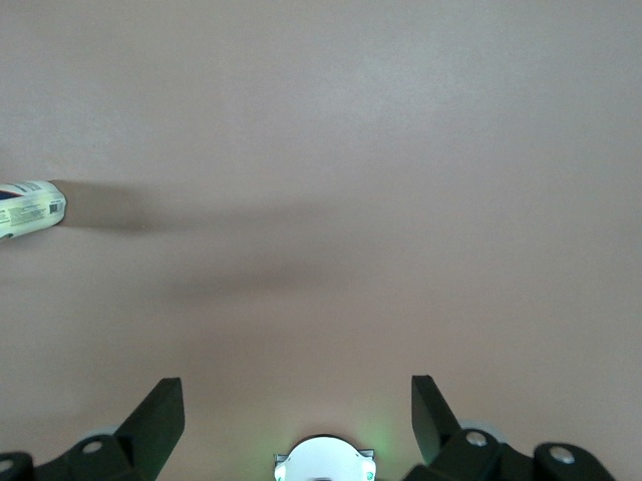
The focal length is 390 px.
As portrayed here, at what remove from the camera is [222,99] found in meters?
0.56

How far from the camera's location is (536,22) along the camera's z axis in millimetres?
525

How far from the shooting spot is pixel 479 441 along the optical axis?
0.334 ft

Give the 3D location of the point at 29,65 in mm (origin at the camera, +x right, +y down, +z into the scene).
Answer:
(-422, -254, 552)

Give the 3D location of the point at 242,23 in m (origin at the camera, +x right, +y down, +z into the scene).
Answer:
(-0.112, -0.303, 0.533)

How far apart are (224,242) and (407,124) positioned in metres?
0.33

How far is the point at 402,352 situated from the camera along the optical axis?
2.162 feet

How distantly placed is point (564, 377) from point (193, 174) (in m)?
0.70

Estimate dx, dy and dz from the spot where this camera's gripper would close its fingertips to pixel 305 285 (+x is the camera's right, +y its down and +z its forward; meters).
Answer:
(-0.018, 0.010, 0.467)

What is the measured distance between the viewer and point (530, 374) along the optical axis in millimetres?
665

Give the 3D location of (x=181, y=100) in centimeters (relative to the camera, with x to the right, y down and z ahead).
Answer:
(-20.7, -20.6, 56.1)

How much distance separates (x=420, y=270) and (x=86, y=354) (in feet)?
1.94

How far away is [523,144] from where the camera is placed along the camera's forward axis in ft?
1.86

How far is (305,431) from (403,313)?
0.951 ft

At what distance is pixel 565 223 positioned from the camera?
0.59 metres

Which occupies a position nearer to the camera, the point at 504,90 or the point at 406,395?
the point at 504,90

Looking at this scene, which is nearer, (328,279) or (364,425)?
(328,279)

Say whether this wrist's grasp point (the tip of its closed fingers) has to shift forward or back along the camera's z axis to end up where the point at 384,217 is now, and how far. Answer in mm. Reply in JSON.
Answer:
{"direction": "forward", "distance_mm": 436}

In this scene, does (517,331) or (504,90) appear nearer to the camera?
(504,90)

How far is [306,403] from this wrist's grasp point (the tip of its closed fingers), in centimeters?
57.4

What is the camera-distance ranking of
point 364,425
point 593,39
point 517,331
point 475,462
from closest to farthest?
point 475,462 < point 593,39 < point 517,331 < point 364,425

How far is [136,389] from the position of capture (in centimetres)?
68.9

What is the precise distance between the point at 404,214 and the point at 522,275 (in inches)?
8.52

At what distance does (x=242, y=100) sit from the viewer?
55.9cm

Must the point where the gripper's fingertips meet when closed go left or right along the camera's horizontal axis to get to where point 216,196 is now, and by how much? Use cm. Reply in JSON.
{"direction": "left", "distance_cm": 15.4}

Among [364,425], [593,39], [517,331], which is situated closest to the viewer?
[593,39]

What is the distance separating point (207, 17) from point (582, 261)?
670 millimetres
